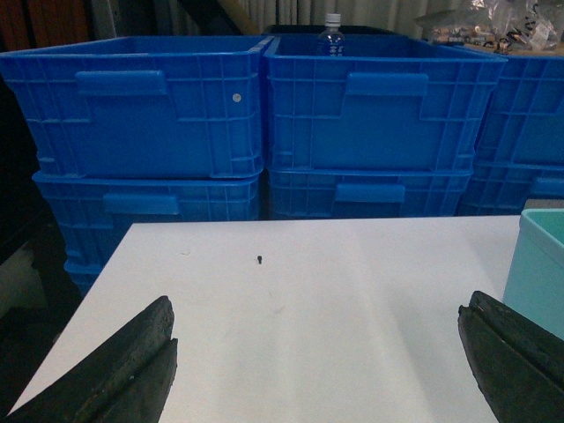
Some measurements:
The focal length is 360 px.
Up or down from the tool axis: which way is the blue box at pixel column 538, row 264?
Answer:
The gripper should go down.
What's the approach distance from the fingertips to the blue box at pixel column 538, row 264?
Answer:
It's 158 mm.
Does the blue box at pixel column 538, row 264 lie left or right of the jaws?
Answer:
Right, no doubt.
